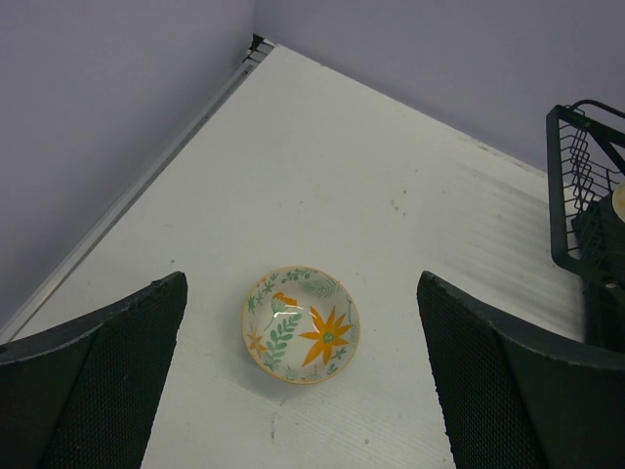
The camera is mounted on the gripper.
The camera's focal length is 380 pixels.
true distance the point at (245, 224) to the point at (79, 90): 8.8 inches
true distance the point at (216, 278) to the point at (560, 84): 23.5 inches
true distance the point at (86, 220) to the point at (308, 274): 10.9 inches
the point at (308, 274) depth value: 16.2 inches
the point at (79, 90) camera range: 14.4 inches
